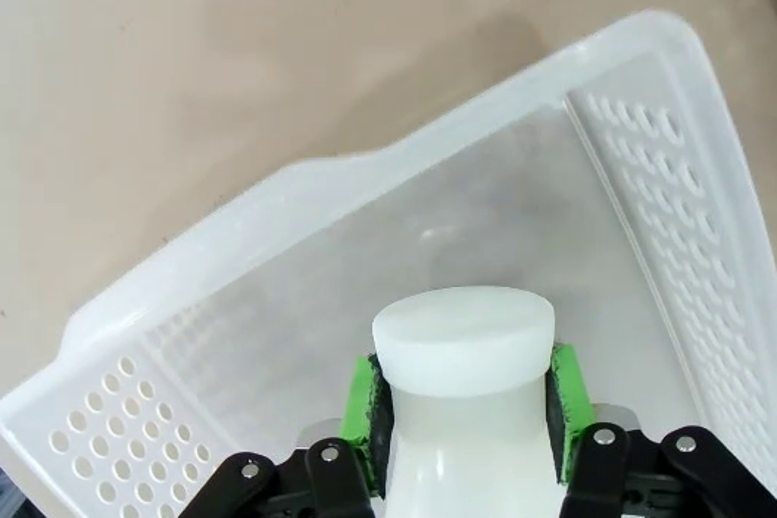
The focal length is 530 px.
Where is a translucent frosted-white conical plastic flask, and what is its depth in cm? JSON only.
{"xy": [462, 352], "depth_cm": 12.3}
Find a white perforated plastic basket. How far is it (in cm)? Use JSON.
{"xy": [586, 184], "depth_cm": 16.7}
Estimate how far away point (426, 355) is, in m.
0.124
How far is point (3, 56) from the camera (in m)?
0.133
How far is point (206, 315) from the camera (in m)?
0.173
